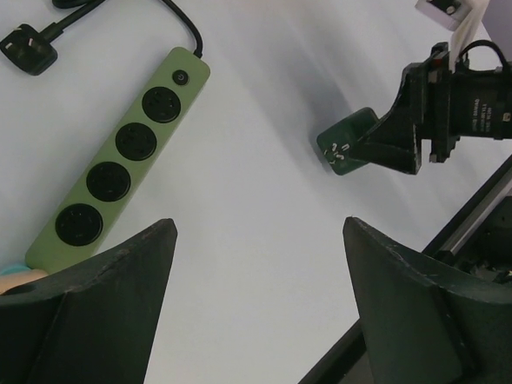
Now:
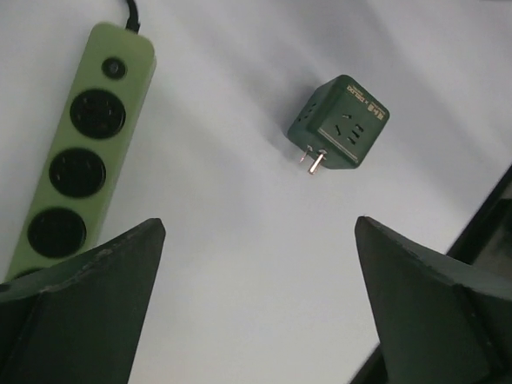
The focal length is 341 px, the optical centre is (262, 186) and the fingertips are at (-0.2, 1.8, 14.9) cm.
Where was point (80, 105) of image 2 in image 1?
[151, 95]
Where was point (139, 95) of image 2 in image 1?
[193, 99]
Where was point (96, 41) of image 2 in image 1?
[172, 57]
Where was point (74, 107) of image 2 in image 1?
[146, 95]
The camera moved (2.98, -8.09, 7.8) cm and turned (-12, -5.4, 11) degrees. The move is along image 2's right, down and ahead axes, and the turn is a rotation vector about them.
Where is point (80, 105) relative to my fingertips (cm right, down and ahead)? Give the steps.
In image 1: (151, 95)
Lens distortion: small
Without the rotation = (151, 95) rotated by (12, 5.4, -11) degrees = (156, 39)
Shift in x = 156 - 80 = 76 px
Pixels from centre = 156 - 262 = -106 px
Depth = (focal length × move right - pixels from centre × move ahead) / shift = (341 × 2.98 - (-106) × 7.8) / 76 = (1016.18 - (-826.8)) / 76 = 1842.98 / 76 = 24.2 cm
Right of the camera ≈ -13.0 cm
Down from the camera ≈ -5.9 cm
From the fingertips = (right, down, depth) - fingertips = (-13.0, -5.9, 24.2) - (-0.2, 1.8, 14.9) = (-12.8, -7.7, 9.3) cm
Between the fingers? no
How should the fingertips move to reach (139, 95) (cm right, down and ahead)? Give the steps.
In image 1: (193, 99)
Lens distortion: small
Without the rotation = (193, 99) rotated by (12, 5.4, -11) degrees = (199, 33)
Shift in y = 33 - 95 = -62 px
Pixels from centre = 33 - 186 = -153 px
Depth = (focal length × move down - pixels from centre × move ahead) / shift = (341 × (-8.09) - (-153) × 7.8) / (-62) = (-2758.69 - (-1193.4)) / (-62) = -1565.29 / (-62) = 25.2 cm
Right of the camera ≈ -9.2 cm
Down from the camera ≈ -6.9 cm
From the fingertips = (right, down, depth) - fingertips = (-9.2, -6.9, 25.2) - (-0.2, 1.8, 14.9) = (-9.0, -8.7, 10.3) cm
Between the fingers? no
